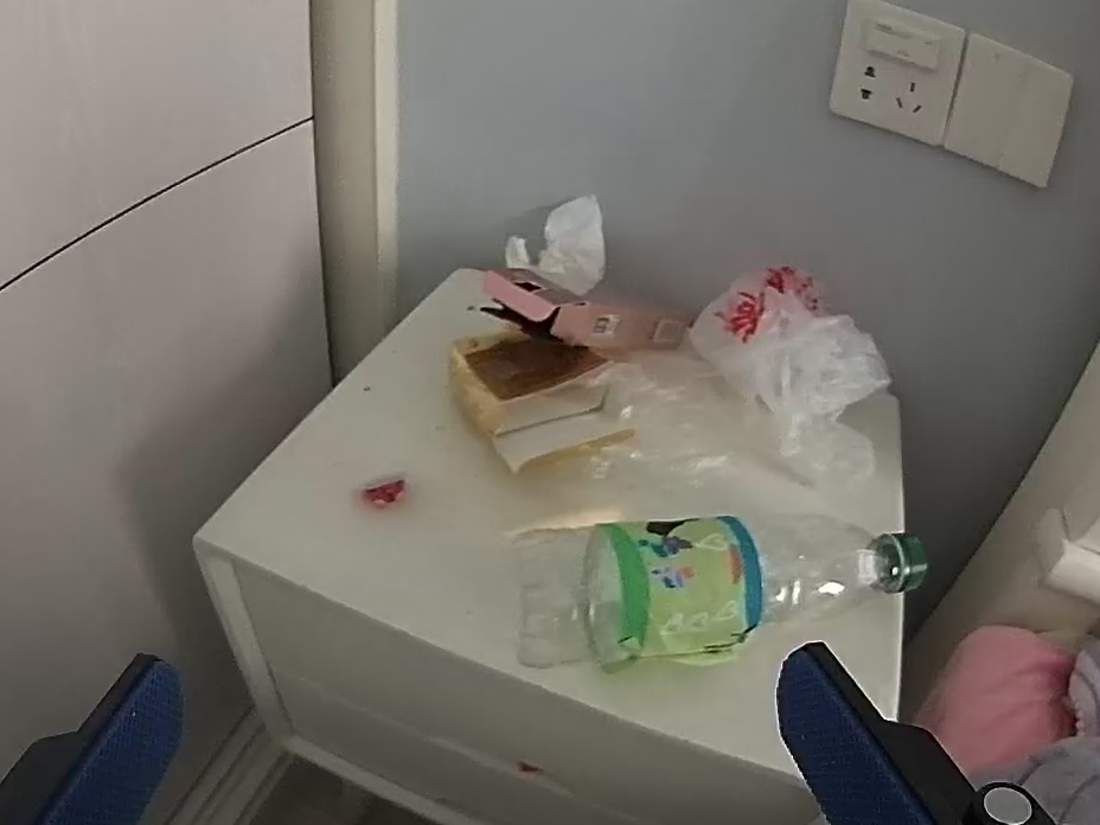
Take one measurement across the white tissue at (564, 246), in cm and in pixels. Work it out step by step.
True size ≈ 7.7 cm
Edge pixels: (504, 246), (605, 246)
Size in pixels = 605 - 504 = 101 px
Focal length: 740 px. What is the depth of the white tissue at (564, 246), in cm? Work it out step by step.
Depth = focal length · true size / size in pixels = 740 · 7.7 / 101 = 56.4 cm
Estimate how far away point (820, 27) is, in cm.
37.1
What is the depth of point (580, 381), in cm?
41.5
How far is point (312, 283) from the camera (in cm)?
60.7
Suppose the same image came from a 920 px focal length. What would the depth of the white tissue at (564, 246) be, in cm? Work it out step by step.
Depth = focal length · true size / size in pixels = 920 · 7.7 / 101 = 70.1 cm
